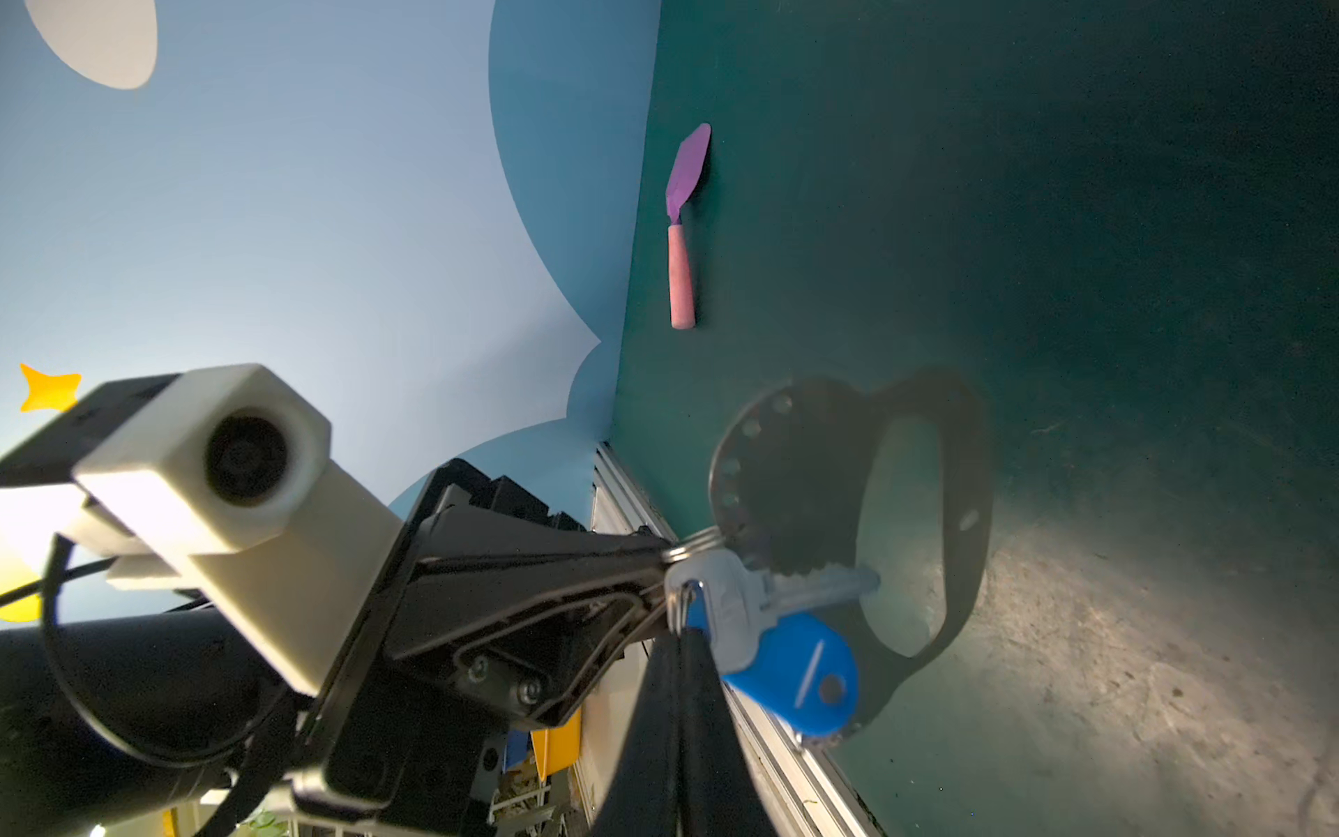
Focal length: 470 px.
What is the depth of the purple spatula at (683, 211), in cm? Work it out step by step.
Physical span: about 20.0 cm
Edges: (674, 328), (690, 134)
Span in the image = sqrt((690 - 674)^2 + (328 - 134)^2) = 195 px
Depth = focal length * physical span / span in the image = 470 * 20.0 / 195 = 48.2 cm
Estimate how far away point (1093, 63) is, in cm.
20.2
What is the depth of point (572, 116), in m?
0.632
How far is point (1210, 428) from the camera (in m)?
0.170
